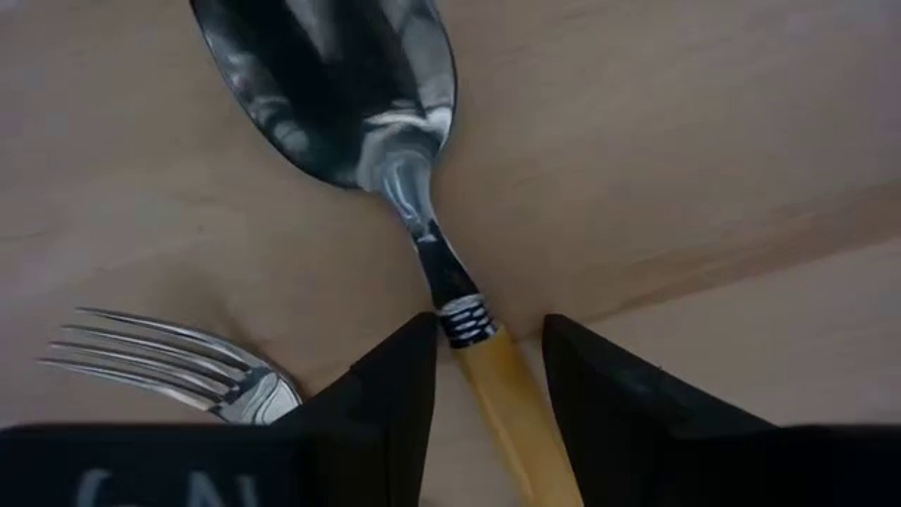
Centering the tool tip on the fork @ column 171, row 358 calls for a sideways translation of 81 millimeters left.
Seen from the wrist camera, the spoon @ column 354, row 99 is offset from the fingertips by 30 millimeters left.
